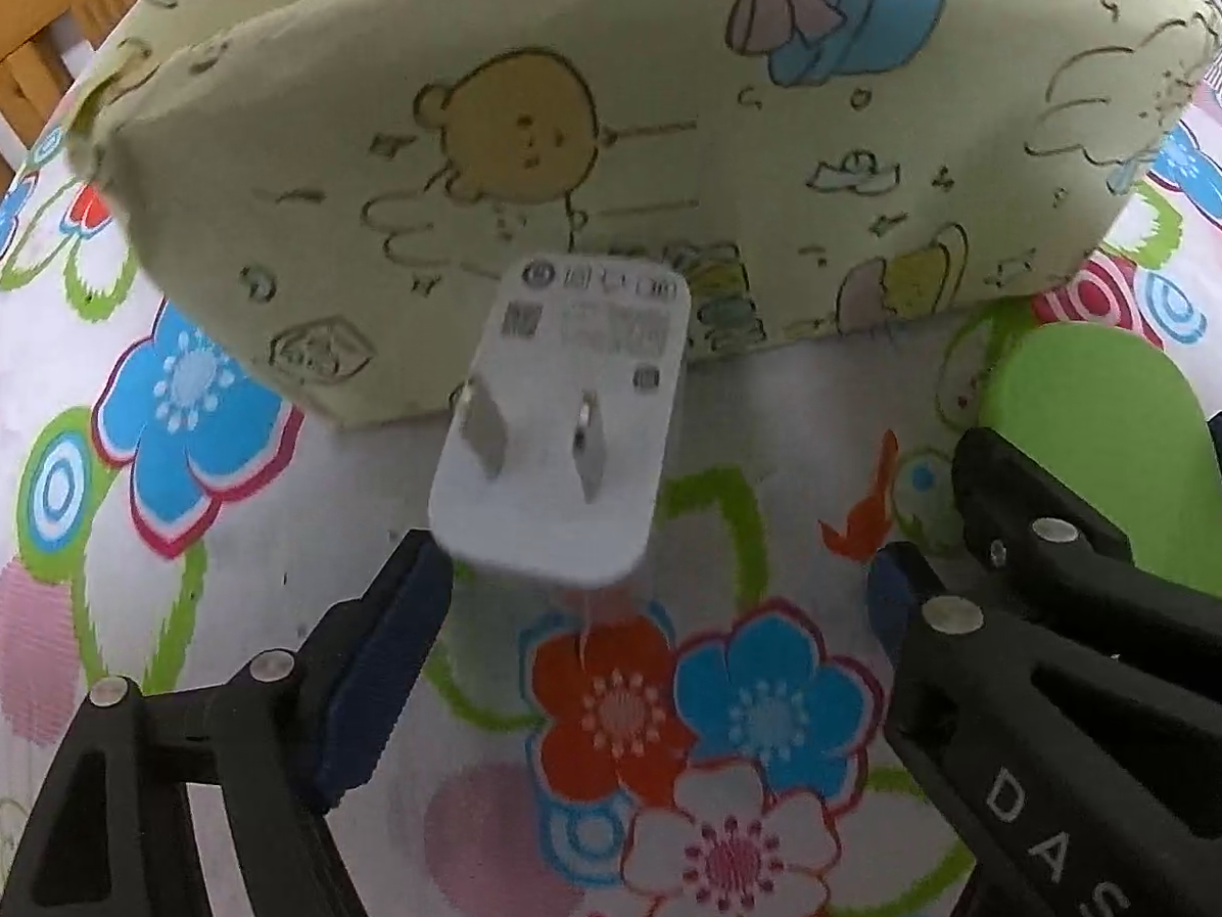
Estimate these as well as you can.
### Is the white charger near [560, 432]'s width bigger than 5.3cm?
No.

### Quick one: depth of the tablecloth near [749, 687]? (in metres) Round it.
0.11m.

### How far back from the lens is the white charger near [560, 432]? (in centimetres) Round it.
8cm.

